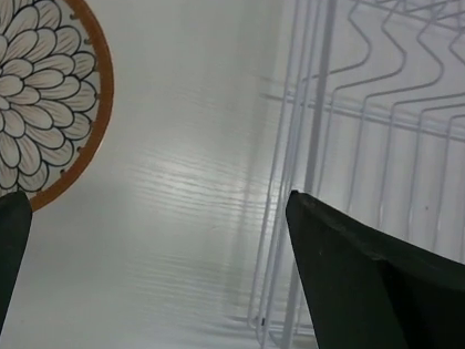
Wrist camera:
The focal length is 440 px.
<question>Which half of a mirrored copy of this photo contains the part of the dish rack at (x=401, y=130), left or right?</question>
<answer>left</answer>
<question>If the robot turns its camera a little to the left, does the dish rack at (x=401, y=130) move toward the middle of the view?</question>
<answer>no</answer>
